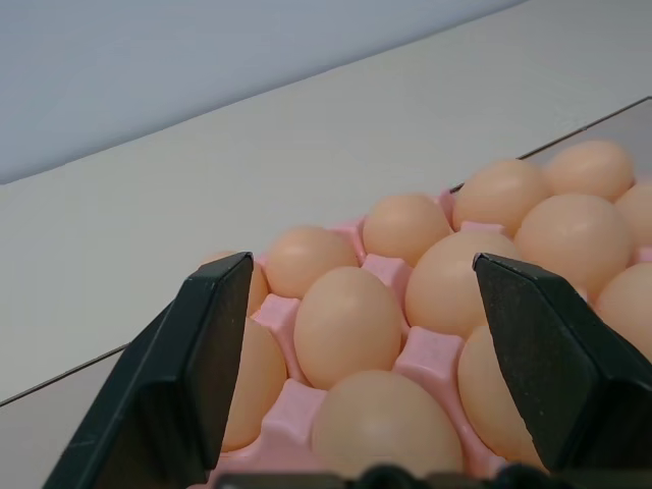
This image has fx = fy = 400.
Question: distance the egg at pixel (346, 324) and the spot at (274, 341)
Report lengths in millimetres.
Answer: 30 millimetres

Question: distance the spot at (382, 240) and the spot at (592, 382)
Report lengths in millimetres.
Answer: 117 millimetres

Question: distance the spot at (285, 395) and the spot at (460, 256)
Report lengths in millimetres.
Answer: 75 millimetres

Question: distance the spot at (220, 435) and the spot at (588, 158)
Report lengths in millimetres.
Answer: 200 millimetres

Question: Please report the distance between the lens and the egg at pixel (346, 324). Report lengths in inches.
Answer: 5.3 inches

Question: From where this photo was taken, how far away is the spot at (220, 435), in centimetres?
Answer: 7.3 centimetres

